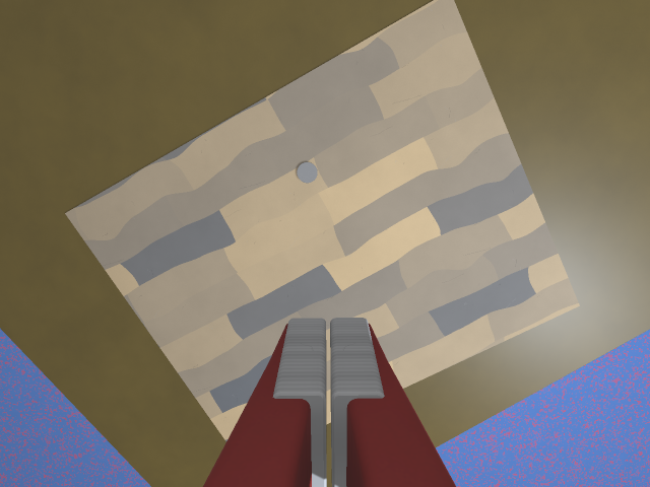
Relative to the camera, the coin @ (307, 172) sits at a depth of 37 centimeters.
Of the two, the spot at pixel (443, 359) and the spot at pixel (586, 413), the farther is the spot at pixel (586, 413).
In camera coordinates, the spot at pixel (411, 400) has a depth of 43 centimeters.
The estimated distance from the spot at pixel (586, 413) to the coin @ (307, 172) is 151 centimeters.
